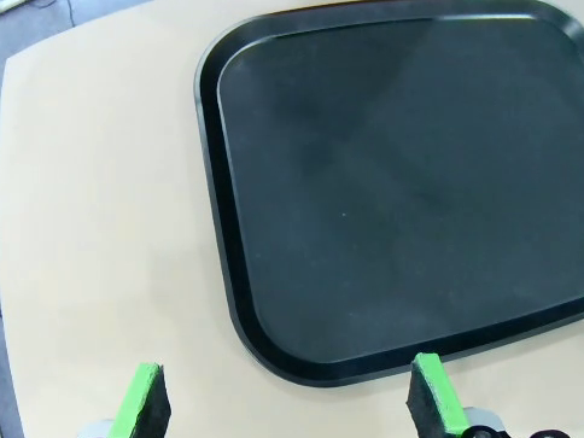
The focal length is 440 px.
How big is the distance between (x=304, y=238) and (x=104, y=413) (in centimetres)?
18.3

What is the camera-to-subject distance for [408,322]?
0.871ft

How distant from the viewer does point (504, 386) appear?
0.256m

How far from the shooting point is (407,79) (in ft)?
1.006

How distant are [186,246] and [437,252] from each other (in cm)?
16.6

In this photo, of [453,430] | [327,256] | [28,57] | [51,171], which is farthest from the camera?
[28,57]

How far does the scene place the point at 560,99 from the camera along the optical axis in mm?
302

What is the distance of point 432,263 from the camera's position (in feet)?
0.899

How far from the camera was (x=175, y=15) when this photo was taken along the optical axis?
33.1 cm

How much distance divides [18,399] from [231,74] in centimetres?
29.3

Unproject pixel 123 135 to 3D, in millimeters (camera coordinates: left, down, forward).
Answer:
(125, -63, 306)

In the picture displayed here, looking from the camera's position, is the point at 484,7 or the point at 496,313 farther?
the point at 484,7

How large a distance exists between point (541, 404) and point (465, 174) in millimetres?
172

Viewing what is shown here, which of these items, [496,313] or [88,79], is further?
[88,79]

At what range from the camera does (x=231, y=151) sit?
0.970ft

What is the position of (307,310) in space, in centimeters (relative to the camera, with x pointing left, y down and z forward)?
(-0.9, 5.7, 26.9)

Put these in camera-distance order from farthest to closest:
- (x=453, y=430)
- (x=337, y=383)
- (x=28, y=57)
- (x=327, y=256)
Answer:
1. (x=28, y=57)
2. (x=327, y=256)
3. (x=337, y=383)
4. (x=453, y=430)

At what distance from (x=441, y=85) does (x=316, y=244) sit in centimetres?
15.4

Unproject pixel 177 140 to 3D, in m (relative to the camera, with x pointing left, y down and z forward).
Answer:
(0.081, -0.057, 0.303)

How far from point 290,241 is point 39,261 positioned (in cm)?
18.6

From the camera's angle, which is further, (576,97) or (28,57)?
(28,57)

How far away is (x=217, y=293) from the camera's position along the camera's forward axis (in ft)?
0.908

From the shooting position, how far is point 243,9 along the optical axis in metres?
0.330
